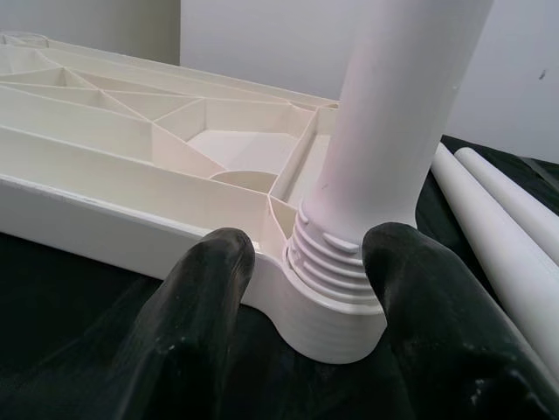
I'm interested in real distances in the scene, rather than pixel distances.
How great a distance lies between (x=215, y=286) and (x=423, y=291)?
0.040 m

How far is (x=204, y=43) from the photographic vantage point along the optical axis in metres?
0.531

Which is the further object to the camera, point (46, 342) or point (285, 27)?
point (285, 27)

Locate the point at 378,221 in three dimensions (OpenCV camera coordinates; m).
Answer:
(0.030, 0.005, 0.107)

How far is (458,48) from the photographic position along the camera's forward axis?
0.278 feet

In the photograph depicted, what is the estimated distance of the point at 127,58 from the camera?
1.277 ft

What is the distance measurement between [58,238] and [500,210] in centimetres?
24.6

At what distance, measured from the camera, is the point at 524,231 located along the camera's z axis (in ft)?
0.730

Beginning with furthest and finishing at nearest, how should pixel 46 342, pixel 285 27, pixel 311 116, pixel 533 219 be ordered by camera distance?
1. pixel 285 27
2. pixel 311 116
3. pixel 533 219
4. pixel 46 342

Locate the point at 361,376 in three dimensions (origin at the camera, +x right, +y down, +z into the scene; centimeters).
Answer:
(3.0, 6.3, 13.0)

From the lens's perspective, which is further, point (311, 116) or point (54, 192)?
point (311, 116)

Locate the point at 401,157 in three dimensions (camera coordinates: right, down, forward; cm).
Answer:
(3.4, -1.3, 9.8)

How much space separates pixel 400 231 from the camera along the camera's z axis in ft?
0.306

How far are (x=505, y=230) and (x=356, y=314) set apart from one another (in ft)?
0.451

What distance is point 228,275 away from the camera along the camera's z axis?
72 mm

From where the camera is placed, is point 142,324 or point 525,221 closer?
point 142,324

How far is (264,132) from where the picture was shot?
0.351 meters

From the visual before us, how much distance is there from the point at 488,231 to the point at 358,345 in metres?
0.129

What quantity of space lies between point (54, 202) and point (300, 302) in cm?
9.9

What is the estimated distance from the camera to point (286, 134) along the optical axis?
35.3cm

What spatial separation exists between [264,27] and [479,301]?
1.693 feet

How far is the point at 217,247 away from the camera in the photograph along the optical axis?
8.0 centimetres

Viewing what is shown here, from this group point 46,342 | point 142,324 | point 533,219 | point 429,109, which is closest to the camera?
point 142,324
